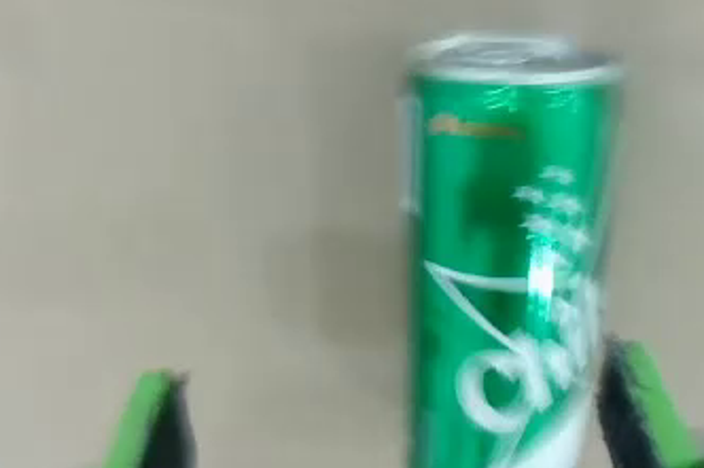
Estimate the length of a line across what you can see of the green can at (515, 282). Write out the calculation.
Real size ≈ 4.8 cm
Opposite edges: (412, 282), (601, 282)
Size in pixels = 601 - 412 = 189 px
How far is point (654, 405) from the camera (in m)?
0.114
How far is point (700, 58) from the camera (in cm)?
20.0
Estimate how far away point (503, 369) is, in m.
0.180
